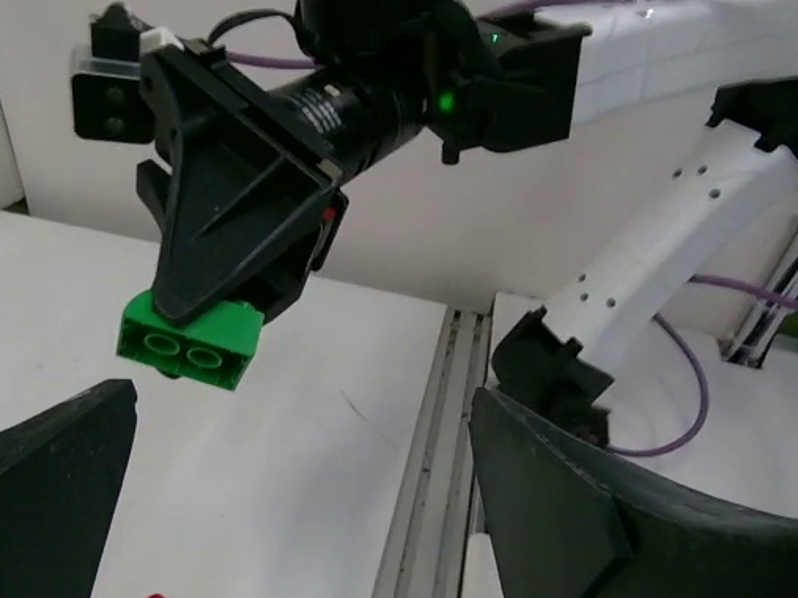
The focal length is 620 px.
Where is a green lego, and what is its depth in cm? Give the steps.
Position in the image: (210, 351)
Edge pixels: (123, 319), (253, 350)
Size in pixels = √((253 - 123)² + (350 - 319)²) = 134 px
Actual size ≈ 4.6 cm
Distance from the camera = focal length × actual size / size in pixels = 620 × 4.6 / 134 = 21.3 cm
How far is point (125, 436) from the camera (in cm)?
14.7
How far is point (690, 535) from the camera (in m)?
0.063
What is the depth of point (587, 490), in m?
0.085
